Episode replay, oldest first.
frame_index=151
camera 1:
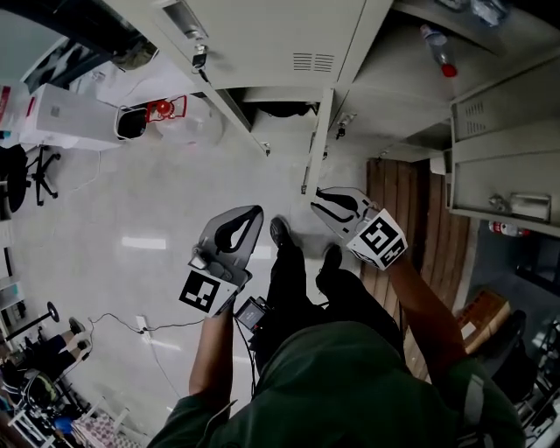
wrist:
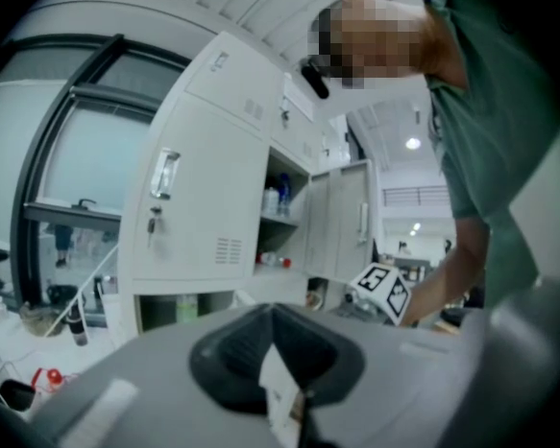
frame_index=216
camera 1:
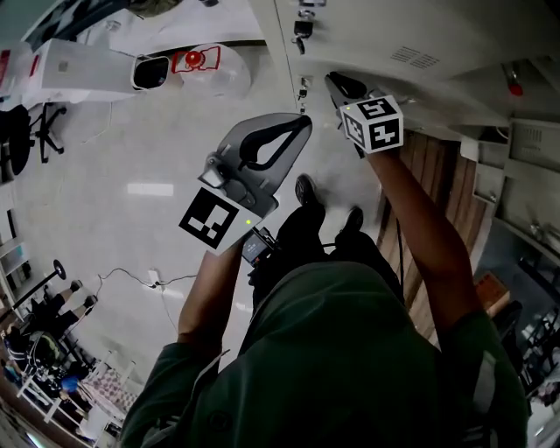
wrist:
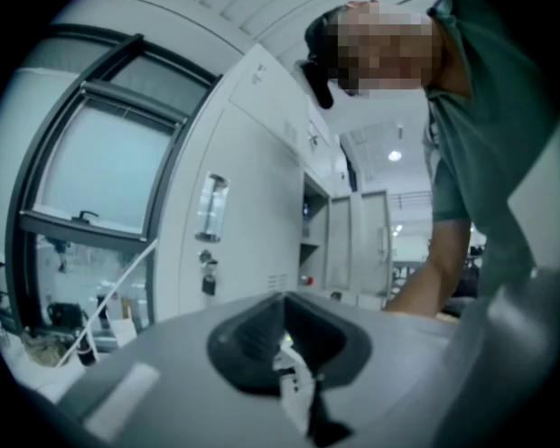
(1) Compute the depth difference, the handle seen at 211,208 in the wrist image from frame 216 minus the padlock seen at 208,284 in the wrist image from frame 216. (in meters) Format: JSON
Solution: {"value_m": 0.048}
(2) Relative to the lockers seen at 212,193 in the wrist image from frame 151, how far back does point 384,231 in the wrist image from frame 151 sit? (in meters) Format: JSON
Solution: {"value_m": 5.003}
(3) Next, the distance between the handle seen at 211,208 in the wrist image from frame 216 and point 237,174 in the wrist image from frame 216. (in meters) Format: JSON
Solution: {"value_m": 0.081}
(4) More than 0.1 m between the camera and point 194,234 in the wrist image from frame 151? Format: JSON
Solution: {"value": true}
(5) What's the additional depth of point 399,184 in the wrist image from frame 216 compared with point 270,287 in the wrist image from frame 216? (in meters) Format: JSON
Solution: {"value_m": 4.446}
